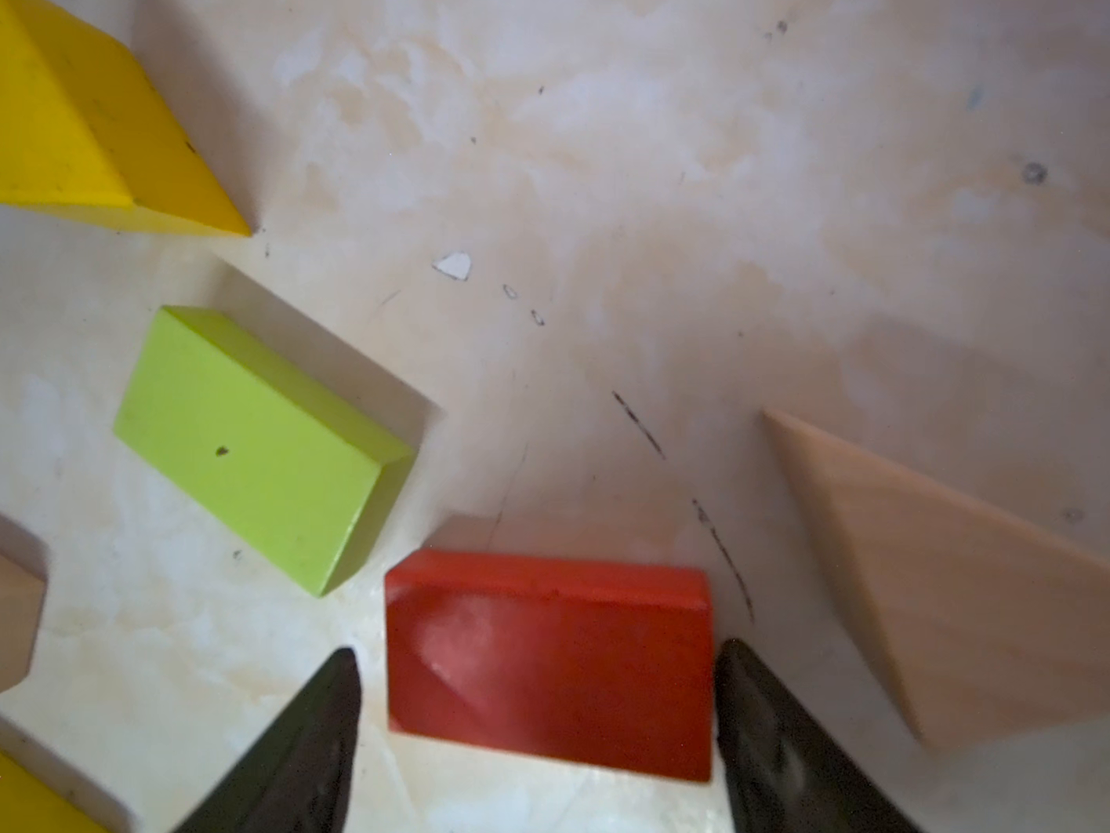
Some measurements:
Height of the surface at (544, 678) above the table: 16 millimetres.
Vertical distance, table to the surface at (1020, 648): 30 millimetres.
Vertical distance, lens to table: 103 millimetres.
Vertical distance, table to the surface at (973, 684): 30 millimetres.
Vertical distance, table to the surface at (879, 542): 30 millimetres.
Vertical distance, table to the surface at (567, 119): 0 millimetres.
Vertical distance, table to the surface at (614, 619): 16 millimetres.
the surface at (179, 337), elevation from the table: 15 millimetres.
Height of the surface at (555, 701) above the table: 16 millimetres.
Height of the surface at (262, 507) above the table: 15 millimetres.
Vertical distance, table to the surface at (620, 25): 0 millimetres.
